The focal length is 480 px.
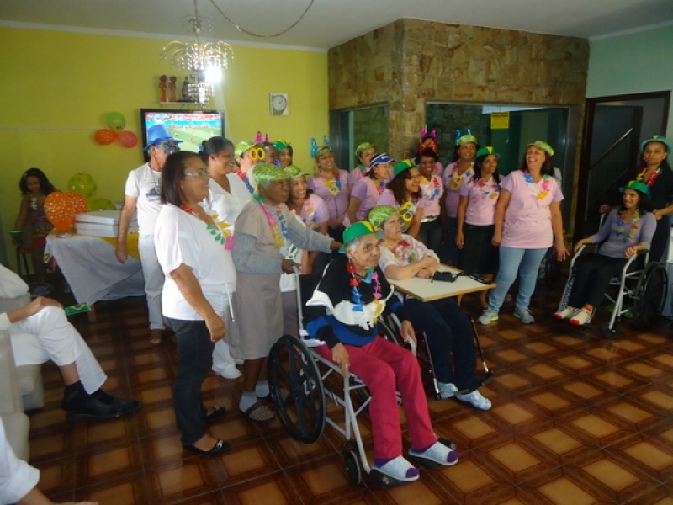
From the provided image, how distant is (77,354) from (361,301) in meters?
1.58

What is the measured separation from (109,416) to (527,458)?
2.26 m

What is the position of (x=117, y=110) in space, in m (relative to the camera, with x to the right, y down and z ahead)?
(-2.58, -1.67, 5.70)

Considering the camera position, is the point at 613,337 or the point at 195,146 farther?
the point at 195,146

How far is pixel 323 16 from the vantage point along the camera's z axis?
4.90m

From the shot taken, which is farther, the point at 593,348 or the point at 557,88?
the point at 557,88

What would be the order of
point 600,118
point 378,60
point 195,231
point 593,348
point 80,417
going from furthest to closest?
point 600,118
point 378,60
point 593,348
point 80,417
point 195,231

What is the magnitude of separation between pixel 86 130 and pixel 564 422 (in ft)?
18.3

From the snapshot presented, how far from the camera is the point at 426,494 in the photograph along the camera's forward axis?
215 centimetres

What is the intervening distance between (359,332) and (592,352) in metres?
2.19

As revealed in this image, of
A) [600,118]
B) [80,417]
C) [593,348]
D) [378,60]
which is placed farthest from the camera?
[600,118]

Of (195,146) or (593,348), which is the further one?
(195,146)

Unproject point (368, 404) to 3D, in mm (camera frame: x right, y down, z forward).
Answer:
(154, 741, 2363)

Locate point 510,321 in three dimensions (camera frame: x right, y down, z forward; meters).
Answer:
(1.51, 0.59, 4.20)

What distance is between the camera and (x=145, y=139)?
584 centimetres

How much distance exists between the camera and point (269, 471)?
2.32 m

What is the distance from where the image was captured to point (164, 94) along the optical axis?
576 cm

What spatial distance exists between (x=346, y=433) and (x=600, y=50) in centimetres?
600

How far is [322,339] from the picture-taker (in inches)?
88.9

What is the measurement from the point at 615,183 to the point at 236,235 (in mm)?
6919

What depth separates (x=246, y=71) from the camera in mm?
6172

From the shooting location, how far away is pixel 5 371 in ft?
7.07

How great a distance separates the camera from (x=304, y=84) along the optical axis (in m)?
6.53
